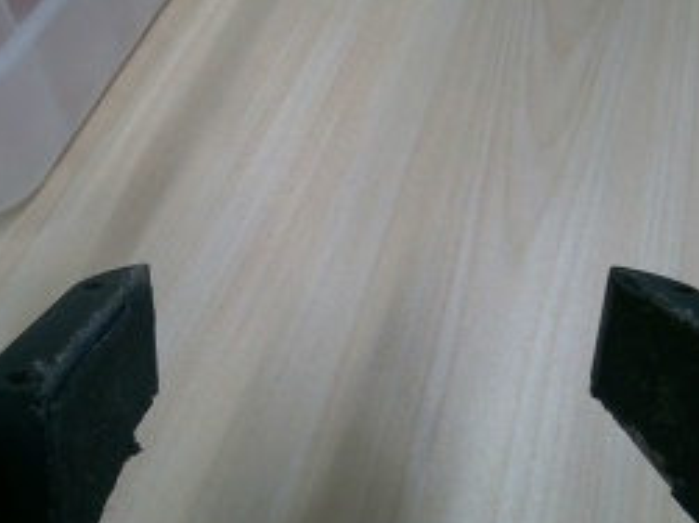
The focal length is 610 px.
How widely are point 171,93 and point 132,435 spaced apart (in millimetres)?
121

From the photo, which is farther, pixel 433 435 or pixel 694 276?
pixel 694 276

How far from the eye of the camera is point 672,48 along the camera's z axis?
22.4 centimetres

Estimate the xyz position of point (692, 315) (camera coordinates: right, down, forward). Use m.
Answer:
(0.044, 0.007, 0.079)

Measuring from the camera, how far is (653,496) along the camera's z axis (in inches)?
5.84

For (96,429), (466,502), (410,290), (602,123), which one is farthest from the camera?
(602,123)

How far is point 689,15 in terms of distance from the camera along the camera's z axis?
23.4 centimetres

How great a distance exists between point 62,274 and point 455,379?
101mm

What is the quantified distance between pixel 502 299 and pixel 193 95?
4.18 inches

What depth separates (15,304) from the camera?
14.1 cm

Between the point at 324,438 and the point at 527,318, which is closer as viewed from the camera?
the point at 324,438

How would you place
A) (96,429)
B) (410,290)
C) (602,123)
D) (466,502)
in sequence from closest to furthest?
(96,429) < (466,502) < (410,290) < (602,123)

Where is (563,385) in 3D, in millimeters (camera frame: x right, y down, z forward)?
(55, 32, 157)

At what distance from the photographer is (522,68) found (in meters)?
0.21

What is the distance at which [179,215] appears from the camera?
0.522 feet

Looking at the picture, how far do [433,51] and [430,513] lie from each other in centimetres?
14.3

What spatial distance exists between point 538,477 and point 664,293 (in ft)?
0.25

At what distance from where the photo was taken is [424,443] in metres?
0.14

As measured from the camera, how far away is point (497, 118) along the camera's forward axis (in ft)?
0.64

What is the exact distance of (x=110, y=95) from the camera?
0.17 m

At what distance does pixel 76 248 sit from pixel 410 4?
0.455 ft

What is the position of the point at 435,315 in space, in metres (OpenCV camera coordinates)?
(0.022, 0.014, 0.160)
